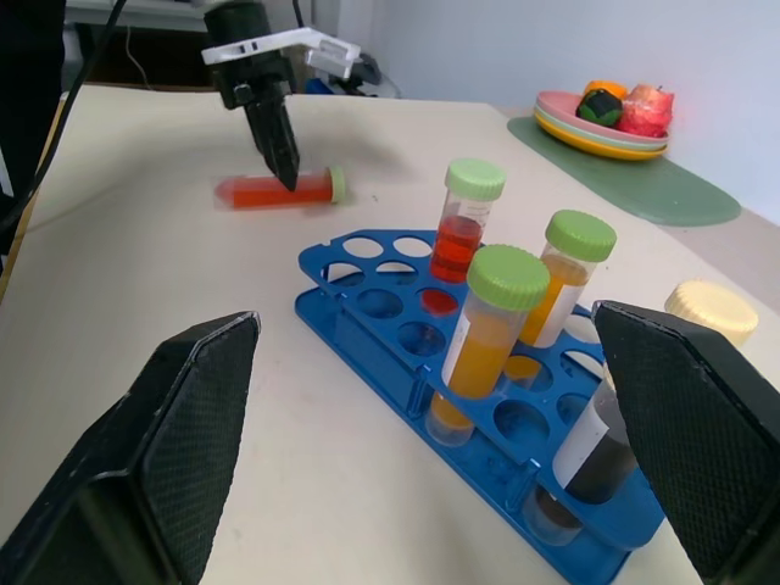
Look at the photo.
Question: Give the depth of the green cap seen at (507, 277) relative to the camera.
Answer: It's 19.3 centimetres away.

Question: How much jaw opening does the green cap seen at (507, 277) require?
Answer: Just about 3.1 centimetres.

